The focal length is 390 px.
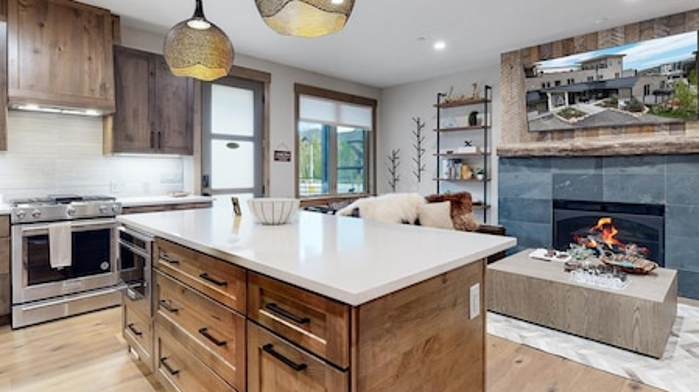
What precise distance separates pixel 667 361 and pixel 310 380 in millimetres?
2693

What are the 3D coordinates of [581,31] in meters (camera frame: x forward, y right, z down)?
(4.48, 2.52, -1.82)

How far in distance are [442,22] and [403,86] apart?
283 cm

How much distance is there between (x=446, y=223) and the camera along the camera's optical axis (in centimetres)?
418

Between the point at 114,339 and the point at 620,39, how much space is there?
5.55m

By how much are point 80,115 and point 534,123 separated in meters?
5.12

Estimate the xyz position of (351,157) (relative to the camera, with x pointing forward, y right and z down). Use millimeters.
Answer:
(6929, -4, -692)

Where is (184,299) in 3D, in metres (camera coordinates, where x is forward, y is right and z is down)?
(1.74, -0.76, 0.47)

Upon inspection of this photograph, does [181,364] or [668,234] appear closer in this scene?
[181,364]

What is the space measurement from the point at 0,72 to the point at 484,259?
3.77m

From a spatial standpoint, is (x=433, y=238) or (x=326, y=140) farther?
(x=326, y=140)

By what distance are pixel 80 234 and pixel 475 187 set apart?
5.18 m

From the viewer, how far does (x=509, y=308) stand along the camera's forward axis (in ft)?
11.2

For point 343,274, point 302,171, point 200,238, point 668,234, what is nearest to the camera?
point 343,274

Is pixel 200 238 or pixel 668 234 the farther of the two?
pixel 668 234

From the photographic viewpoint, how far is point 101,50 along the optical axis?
132 inches

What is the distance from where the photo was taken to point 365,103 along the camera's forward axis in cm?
684

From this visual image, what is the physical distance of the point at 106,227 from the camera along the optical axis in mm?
3248

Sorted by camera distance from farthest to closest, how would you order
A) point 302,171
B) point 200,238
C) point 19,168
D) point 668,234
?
point 302,171 > point 668,234 > point 19,168 > point 200,238

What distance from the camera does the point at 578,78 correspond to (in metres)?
4.65

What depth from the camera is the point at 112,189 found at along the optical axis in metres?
3.85

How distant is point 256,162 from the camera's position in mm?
5182

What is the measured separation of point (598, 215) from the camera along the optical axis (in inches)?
187
